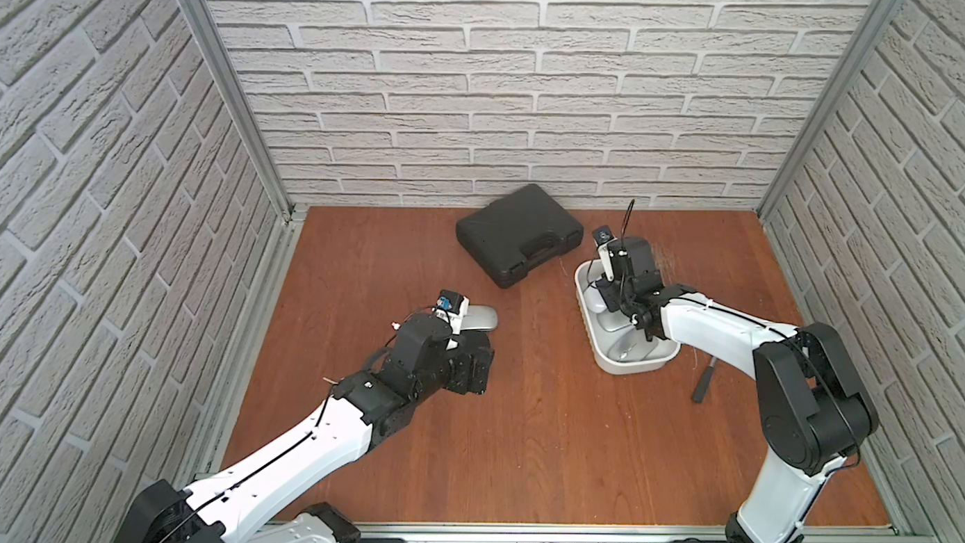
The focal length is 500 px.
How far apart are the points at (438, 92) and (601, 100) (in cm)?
33.5
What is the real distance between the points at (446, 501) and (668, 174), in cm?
85.8
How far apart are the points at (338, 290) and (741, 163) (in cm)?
95.6
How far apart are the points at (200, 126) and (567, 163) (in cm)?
74.4
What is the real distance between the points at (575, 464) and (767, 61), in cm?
83.6
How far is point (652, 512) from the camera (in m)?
0.811
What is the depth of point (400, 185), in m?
1.221
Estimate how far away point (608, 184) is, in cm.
121.9
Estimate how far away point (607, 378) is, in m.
0.952
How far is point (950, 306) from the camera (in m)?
0.751
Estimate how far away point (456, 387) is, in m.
0.747
